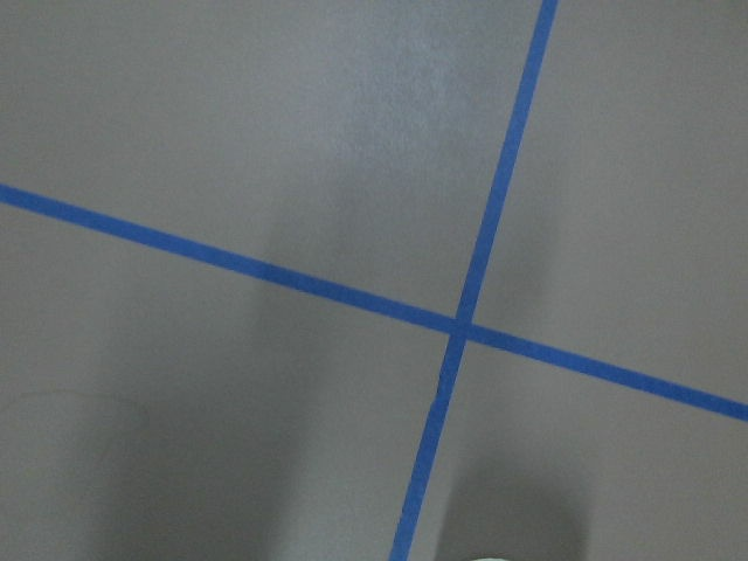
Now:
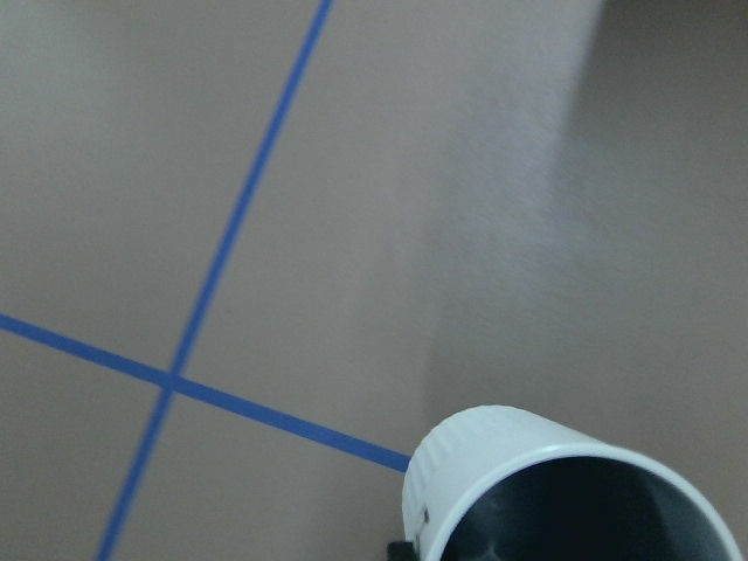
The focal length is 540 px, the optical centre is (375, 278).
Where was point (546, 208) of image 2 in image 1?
out of view
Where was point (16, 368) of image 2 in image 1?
out of view
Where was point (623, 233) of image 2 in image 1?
out of view
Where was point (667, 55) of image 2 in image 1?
out of view
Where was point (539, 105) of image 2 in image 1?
out of view
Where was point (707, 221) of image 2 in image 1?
out of view
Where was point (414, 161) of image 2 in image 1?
out of view
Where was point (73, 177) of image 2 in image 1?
out of view
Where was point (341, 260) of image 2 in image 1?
out of view
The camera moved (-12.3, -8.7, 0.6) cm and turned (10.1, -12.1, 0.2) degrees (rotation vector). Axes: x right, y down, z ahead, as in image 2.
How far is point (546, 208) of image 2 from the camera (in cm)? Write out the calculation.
Same point in image 1: out of view, so can't triangulate
Depth ≈ 36.0 cm
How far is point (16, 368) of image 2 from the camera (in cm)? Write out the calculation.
Same point in image 1: out of view, so can't triangulate
Depth ≈ 37.1 cm
